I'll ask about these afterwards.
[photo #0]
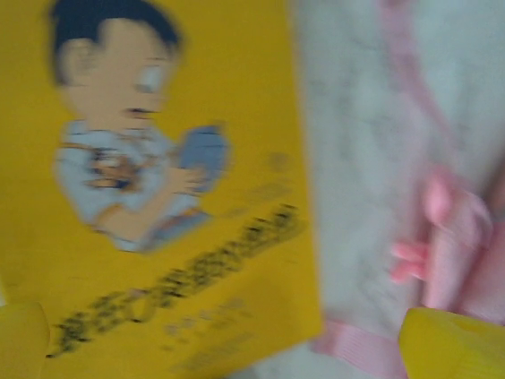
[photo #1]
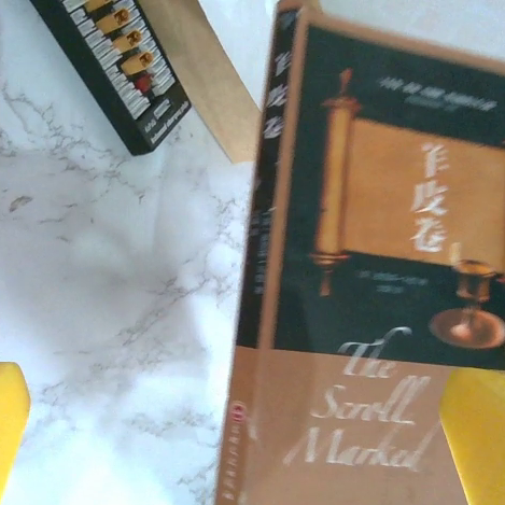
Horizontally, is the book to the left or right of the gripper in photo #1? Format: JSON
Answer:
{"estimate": "right"}
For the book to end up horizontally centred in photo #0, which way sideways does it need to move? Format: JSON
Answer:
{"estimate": "right"}
